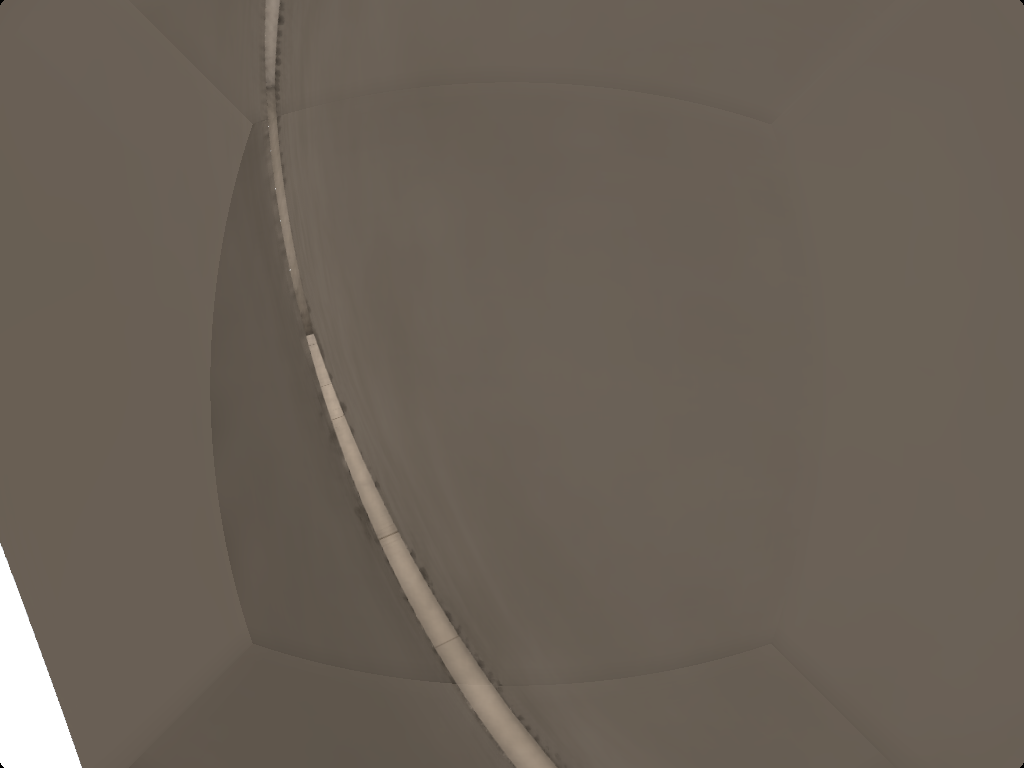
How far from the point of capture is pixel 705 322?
0.284 ft

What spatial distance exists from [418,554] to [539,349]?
3.701 ft

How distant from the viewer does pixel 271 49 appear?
1.883m

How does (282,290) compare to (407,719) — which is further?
(282,290)

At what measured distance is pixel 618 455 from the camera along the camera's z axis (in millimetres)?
133

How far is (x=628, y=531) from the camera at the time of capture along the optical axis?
5.55 inches

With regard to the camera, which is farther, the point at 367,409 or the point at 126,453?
the point at 367,409

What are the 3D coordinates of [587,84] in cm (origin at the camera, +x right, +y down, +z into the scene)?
(2.2, -8.6, 8.6)

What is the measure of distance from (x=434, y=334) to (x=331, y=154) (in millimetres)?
389

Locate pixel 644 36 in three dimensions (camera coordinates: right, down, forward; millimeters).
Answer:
(33, -87, 64)

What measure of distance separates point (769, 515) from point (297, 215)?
6.793 feet

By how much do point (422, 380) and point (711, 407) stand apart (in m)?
0.269

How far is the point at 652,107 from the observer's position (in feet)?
0.242

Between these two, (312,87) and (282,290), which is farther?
(312,87)

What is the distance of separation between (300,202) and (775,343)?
1.572 metres

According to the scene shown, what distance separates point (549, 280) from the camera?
13.5cm

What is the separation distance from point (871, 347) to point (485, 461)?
230mm

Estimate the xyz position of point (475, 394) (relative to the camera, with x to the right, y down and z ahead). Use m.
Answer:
(-0.022, 0.006, 0.231)

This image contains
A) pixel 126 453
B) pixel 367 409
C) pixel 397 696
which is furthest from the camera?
pixel 367 409

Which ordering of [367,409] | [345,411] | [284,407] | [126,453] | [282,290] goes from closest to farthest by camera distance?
[126,453], [284,407], [282,290], [367,409], [345,411]

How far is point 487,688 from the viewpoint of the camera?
96.7 centimetres

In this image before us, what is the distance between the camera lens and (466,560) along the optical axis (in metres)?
0.445

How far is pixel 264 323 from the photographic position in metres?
0.129
